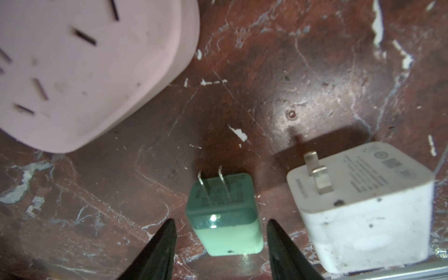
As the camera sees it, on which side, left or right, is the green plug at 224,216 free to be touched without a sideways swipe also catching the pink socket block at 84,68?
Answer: right
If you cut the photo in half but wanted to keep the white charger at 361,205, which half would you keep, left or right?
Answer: right
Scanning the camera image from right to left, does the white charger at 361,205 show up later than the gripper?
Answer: no
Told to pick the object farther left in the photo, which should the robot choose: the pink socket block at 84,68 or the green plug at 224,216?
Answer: the pink socket block
